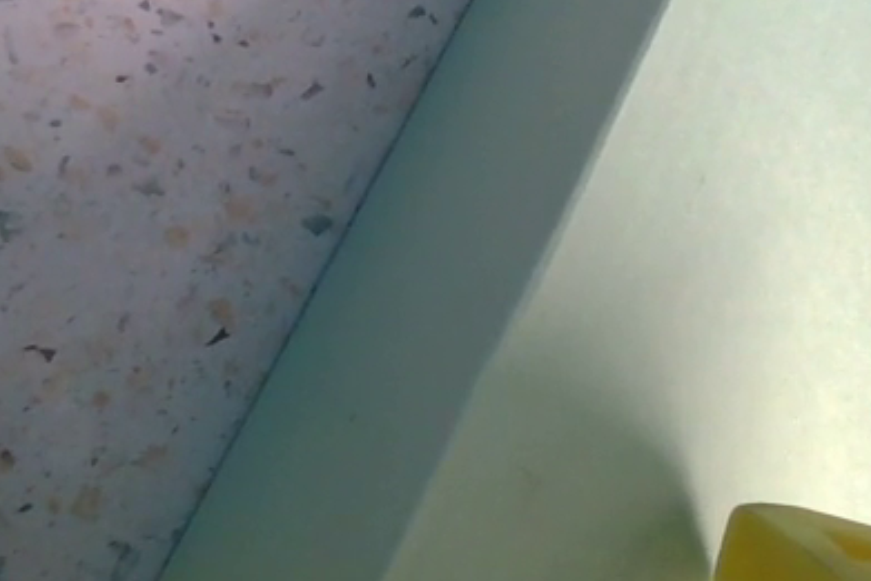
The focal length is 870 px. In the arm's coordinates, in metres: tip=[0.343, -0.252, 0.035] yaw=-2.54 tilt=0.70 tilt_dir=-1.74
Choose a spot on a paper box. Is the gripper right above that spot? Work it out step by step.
Paper box: pixel (687, 254)
Spot straight below the gripper: (341, 546)
Offset right in the image ≈ 0.034 m
Offset up in the image ≈ 0.031 m
Image right, in the arm's axes = (cos(yaw), sin(yaw)) = (cos(-2.54), sin(-2.54)) = (-0.824, -0.566)
Image up, in the arm's axes = (-sin(yaw), cos(yaw)) = (0.566, -0.824)
Move = offset right × image right + offset up × image up = 0.034 × (-0.824, -0.566) + 0.031 × (0.566, -0.824) = (-0.010, -0.045) m
Goal = tip + move = (0.343, -0.252) + (-0.010, -0.045) = (0.333, -0.297) m
Length of the move = √((-0.010)² + (-0.045)²) = 0.046 m
Lined up (within 0.02 m)? 0.046 ≥ 0.02, so no
